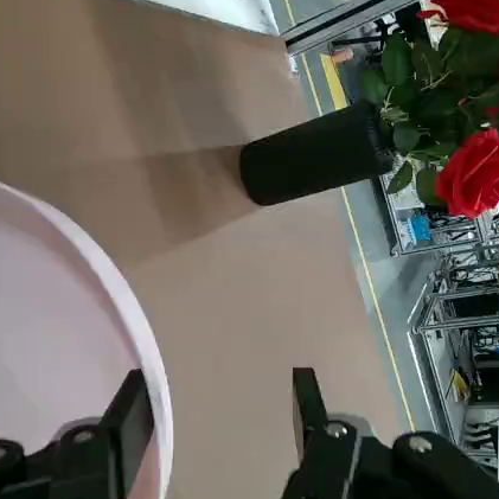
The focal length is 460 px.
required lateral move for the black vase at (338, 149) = right
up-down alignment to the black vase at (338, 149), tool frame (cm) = up: 9.7
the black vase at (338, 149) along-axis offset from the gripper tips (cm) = 41.7
